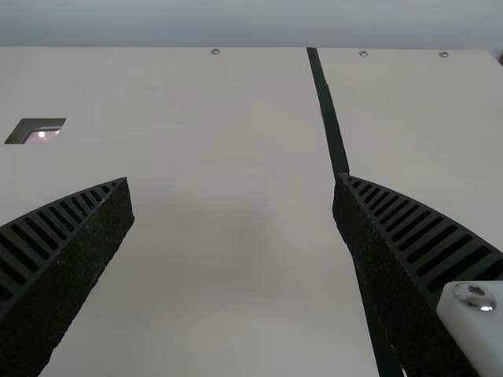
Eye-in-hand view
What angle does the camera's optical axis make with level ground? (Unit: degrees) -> 52 deg
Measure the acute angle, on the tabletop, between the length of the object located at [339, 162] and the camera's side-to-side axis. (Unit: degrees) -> 90 deg
